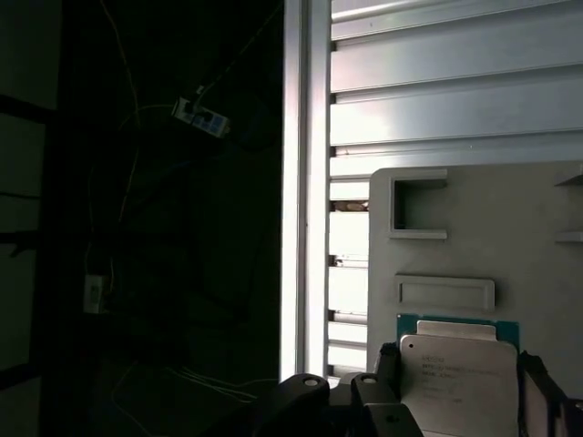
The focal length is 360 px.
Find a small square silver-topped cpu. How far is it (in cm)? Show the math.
Position in the image: (460, 378)
Edge pixels: (403, 379), (516, 379)
Size in the image = 516 − 403 = 113 px
True size ≈ 4.2 cm
Depth = focal length × true size ÷ size in the image = 360 × 4.2 ÷ 113 = 13.4 cm
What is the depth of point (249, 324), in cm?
113.4
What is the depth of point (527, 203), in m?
0.202
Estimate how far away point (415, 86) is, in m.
0.232
